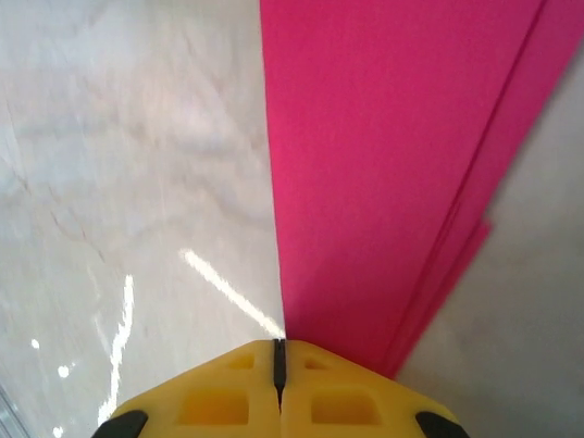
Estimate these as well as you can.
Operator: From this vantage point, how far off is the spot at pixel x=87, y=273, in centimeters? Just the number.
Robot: 14.4
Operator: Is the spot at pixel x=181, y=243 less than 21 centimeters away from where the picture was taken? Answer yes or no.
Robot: yes
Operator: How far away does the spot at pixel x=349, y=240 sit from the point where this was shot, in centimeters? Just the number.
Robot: 7.7
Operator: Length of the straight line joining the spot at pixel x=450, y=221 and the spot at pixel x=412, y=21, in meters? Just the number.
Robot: 0.030
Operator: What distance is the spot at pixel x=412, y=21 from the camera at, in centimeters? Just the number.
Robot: 6.1
